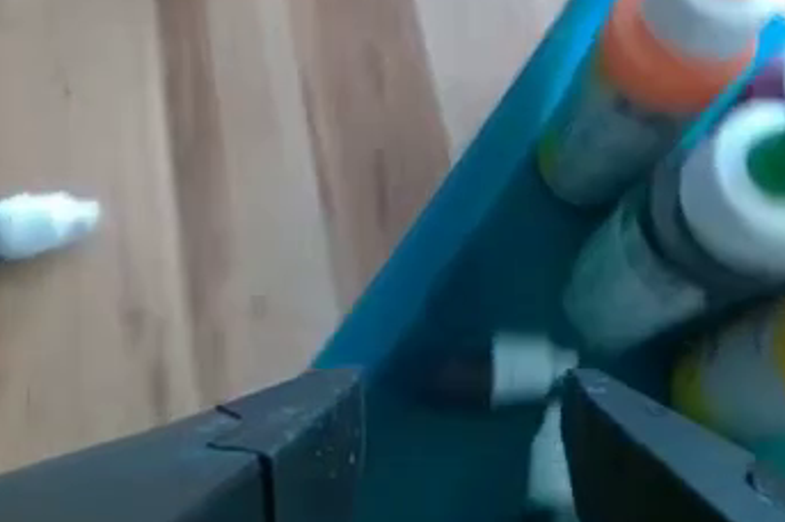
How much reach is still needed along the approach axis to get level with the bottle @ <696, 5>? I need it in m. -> 0.065
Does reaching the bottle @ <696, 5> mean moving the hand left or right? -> right
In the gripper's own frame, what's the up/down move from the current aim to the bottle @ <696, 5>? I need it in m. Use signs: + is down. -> -0.053
